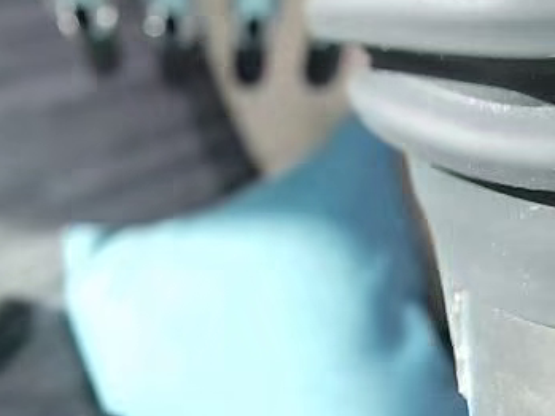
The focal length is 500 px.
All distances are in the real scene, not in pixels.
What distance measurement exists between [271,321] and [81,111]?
1.184 ft

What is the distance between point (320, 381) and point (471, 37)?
30.6 centimetres

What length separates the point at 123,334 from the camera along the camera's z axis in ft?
1.422

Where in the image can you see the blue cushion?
(272, 304)

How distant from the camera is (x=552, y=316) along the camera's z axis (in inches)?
3.56

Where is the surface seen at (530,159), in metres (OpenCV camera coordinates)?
(0.033, -0.007, 0.068)

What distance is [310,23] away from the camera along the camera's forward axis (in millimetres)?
79

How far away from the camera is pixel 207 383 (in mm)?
380

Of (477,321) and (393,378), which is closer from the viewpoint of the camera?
(477,321)

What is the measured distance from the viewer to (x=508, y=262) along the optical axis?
0.298 feet

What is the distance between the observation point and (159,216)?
0.580m

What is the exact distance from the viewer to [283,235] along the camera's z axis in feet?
1.161

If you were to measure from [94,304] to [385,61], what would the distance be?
17.29 inches

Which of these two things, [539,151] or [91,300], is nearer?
[539,151]

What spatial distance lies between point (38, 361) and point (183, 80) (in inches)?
14.40

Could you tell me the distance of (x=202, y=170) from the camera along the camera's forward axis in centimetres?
61.5

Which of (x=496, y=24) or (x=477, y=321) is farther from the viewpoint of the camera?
(x=477, y=321)

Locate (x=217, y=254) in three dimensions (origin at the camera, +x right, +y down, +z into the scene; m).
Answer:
(-0.047, 0.036, 0.381)
